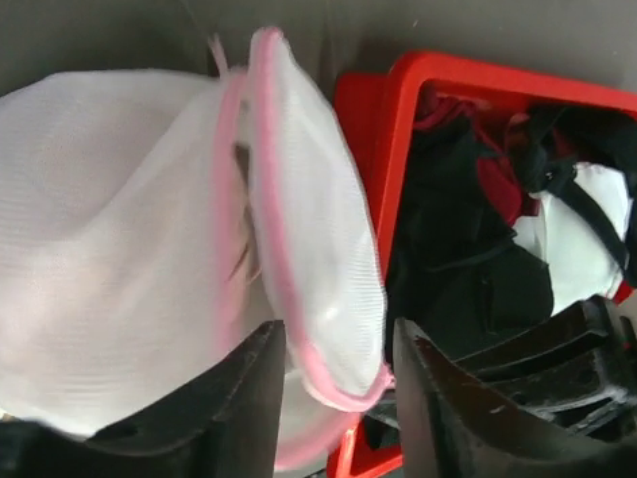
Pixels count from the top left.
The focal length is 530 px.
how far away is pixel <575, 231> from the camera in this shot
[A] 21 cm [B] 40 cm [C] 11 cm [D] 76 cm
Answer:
B
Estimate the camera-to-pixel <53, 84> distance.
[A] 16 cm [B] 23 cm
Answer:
B
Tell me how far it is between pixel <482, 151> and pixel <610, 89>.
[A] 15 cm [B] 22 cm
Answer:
A
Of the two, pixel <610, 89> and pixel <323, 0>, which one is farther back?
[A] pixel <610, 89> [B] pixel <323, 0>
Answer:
A
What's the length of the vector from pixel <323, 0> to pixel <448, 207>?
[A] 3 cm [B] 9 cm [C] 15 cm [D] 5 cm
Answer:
C
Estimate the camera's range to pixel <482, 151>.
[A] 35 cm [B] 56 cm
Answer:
A
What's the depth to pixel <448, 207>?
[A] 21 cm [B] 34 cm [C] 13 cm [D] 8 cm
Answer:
B
